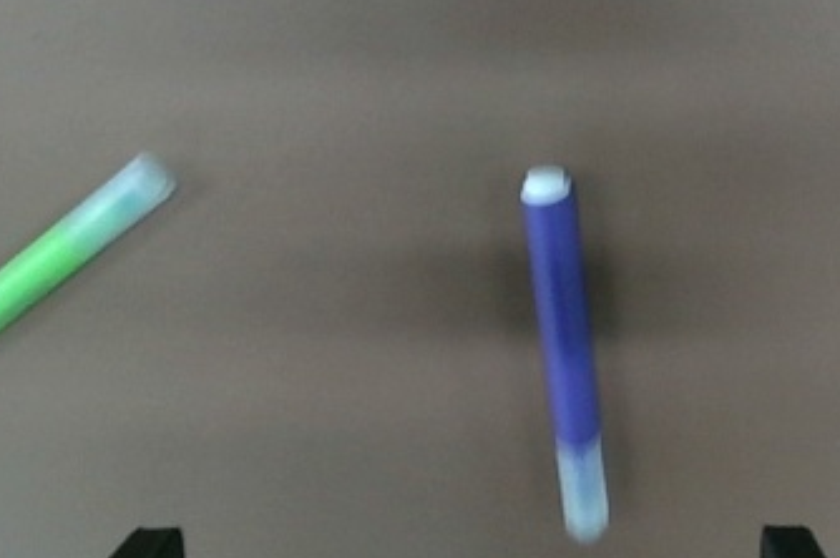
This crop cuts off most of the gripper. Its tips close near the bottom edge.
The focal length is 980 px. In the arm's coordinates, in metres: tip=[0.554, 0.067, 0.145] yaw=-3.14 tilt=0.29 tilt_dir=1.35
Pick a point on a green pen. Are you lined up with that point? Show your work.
Green pen: at (139, 189)
Spot straight below the gripper: (531, 212)
Gap right in the image ≈ -0.126 m
Gap up in the image ≈ 0.005 m
Image right, in the arm's axes = (cos(yaw), sin(yaw)) = (cos(-3.14), sin(-3.14)) = (-1.000, -0.002)
Image up, in the arm's axes = (-sin(yaw), cos(yaw)) = (0.002, -1.000)
Move = gap right * image right + gap up * image up = -0.126 * (-1.000, -0.002) + 0.005 * (0.002, -1.000) = (0.126, -0.005) m
Target = tip + move = (0.554, 0.067) + (0.126, -0.005) = (0.680, 0.062) m
Distance to move = sqrt(0.126^2 + (-0.005)^2) = 0.126 m
Lined up (within 0.02 m)? 0.126 >= 0.02, so no
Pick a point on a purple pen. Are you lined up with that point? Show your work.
Purple pen: at (547, 184)
Spot straight below the gripper: (531, 212)
Gap right in the image ≈ 0.005 m
Gap up in the image ≈ 0.008 m
Image right, in the arm's axes = (cos(yaw), sin(yaw)) = (cos(-3.14), sin(-3.14)) = (-1.000, -0.002)
Image up, in the arm's axes = (-sin(yaw), cos(yaw)) = (0.002, -1.000)
Move = gap right * image right + gap up * image up = 0.005 * (-1.000, -0.002) + 0.008 * (0.002, -1.000) = (-0.005, -0.008) m
Target = tip + move = (0.554, 0.067) + (-0.005, -0.008) = (0.549, 0.059) m
Distance to move = sqrt((-0.005)^2 + (-0.008)^2) = 0.009 m
Lined up (within 0.02 m)? 0.009 < 0.02, so yes
